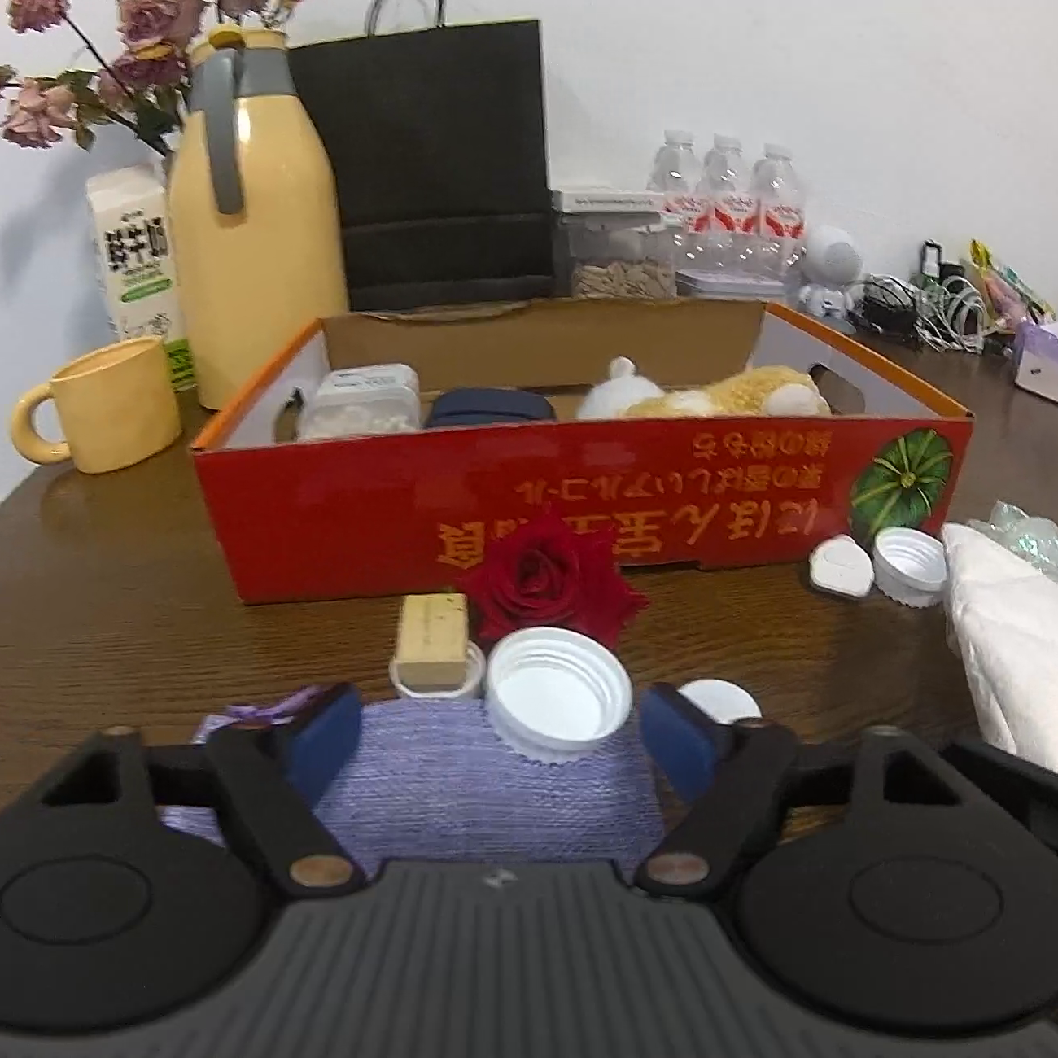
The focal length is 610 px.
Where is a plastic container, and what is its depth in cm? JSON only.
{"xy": [364, 403], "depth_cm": 31.1}
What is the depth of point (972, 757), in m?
0.075
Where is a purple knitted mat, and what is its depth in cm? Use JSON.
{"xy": [490, 797], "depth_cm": 14.8}
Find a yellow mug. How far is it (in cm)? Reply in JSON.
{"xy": [98, 415], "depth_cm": 34.7}
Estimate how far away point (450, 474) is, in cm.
20.5
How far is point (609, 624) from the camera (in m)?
0.194
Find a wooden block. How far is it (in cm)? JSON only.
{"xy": [432, 636], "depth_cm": 18.6}
